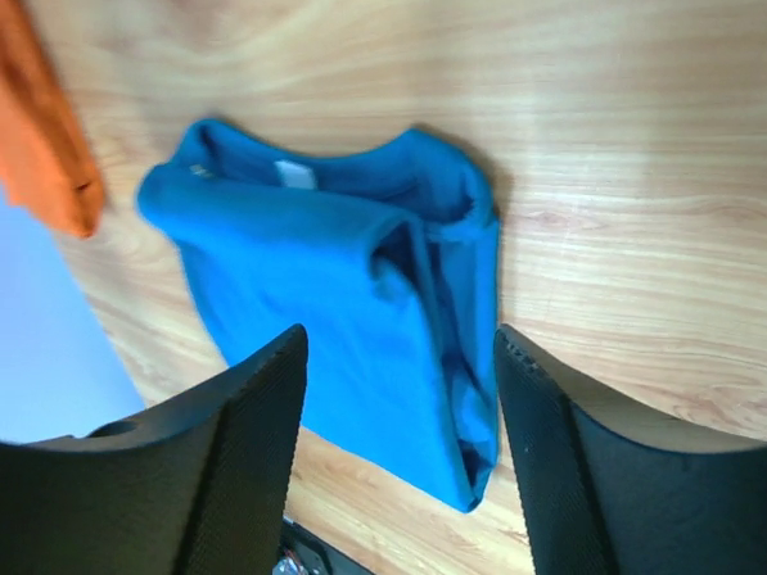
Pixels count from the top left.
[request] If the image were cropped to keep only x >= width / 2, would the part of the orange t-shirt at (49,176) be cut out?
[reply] yes
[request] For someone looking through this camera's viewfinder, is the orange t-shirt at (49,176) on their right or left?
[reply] left
